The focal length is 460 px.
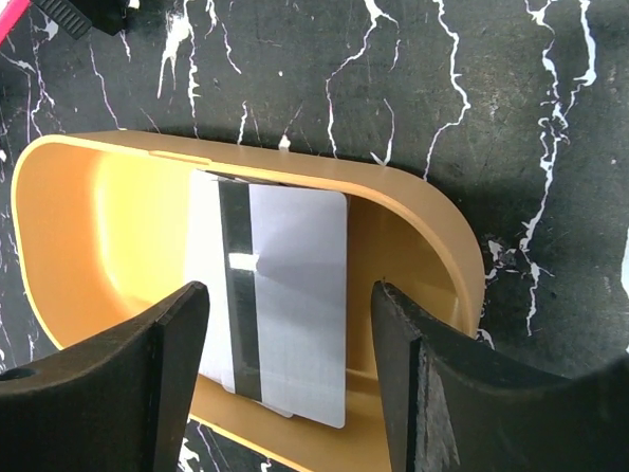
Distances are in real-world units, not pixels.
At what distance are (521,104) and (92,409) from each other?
5.22 inches

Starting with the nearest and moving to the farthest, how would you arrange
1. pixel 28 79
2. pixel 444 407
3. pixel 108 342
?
1. pixel 444 407
2. pixel 108 342
3. pixel 28 79

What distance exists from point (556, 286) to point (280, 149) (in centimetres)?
10.6

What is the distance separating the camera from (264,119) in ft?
0.58

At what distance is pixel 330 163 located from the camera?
0.15 metres

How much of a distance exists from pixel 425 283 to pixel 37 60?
0.704ft

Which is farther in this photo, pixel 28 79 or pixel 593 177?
pixel 28 79

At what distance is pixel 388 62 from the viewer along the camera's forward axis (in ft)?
0.49

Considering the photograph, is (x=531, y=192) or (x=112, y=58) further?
(x=112, y=58)

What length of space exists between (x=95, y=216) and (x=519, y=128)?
7.34 inches

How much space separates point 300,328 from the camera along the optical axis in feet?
0.52

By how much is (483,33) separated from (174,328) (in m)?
0.12

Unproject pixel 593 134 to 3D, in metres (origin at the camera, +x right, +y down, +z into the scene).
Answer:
(0.079, -0.028, 0.129)

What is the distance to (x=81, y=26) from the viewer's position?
0.580ft

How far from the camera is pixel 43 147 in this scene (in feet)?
0.58

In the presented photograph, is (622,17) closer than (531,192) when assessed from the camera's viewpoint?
Yes

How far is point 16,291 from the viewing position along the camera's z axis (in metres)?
0.29

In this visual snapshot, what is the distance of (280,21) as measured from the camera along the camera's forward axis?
162 mm

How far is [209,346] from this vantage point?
182 mm

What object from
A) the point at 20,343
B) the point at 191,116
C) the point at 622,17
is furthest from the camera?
the point at 20,343

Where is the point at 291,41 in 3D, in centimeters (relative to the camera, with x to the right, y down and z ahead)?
(-0.8, -6.9, 16.2)

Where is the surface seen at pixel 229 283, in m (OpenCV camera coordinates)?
(-0.031, 0.017, 0.168)
